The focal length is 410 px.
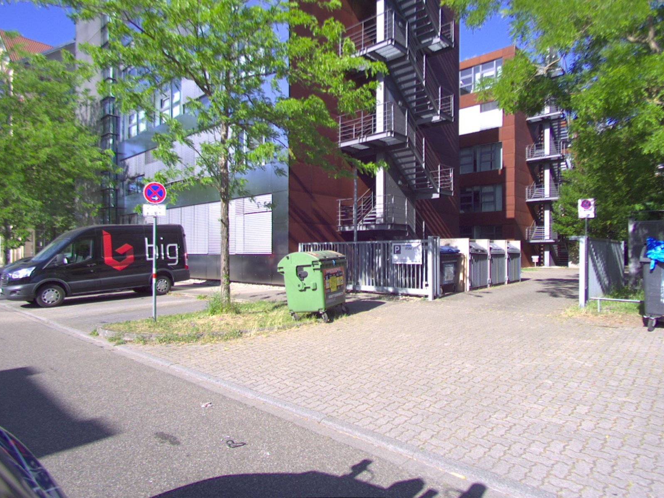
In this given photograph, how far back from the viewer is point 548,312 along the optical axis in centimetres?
907

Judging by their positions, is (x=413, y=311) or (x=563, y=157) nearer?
(x=413, y=311)

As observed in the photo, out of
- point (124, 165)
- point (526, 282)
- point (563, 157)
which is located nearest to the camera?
point (526, 282)

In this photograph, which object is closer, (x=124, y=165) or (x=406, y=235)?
(x=406, y=235)

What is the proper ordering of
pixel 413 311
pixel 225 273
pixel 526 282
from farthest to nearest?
pixel 526 282, pixel 413 311, pixel 225 273

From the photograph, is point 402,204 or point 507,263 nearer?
point 507,263

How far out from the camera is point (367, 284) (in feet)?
42.0

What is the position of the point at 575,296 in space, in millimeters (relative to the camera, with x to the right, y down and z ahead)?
(7311, 1372, 12177)

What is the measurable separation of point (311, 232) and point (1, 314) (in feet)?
30.9

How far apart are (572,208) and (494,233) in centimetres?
594

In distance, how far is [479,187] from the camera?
110ft

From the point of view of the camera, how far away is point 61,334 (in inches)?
331

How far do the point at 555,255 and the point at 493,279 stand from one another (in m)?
23.5

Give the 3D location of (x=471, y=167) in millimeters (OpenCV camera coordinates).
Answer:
(11864, -6666, 34642)

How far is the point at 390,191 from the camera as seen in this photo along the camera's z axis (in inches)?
659

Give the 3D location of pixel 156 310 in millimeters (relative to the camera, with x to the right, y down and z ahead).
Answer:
(-4824, 1642, 11617)

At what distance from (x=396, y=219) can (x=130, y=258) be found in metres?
10.1

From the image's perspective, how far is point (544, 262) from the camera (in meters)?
36.9

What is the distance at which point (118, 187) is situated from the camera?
24.3 meters

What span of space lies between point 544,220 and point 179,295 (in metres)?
33.5

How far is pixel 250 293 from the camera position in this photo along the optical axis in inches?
561

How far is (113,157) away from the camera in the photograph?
22.5 metres

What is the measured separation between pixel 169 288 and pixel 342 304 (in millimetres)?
8631
